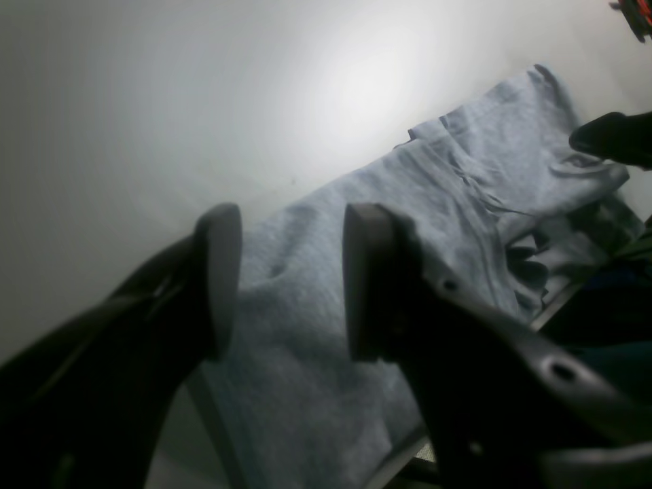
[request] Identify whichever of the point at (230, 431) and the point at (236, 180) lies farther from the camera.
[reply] point at (236, 180)
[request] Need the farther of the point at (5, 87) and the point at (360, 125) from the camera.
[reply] point at (360, 125)
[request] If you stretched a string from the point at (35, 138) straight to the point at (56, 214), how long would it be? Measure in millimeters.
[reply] 50
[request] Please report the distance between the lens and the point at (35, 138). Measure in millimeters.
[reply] 205
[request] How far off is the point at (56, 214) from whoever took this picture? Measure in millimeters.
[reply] 198
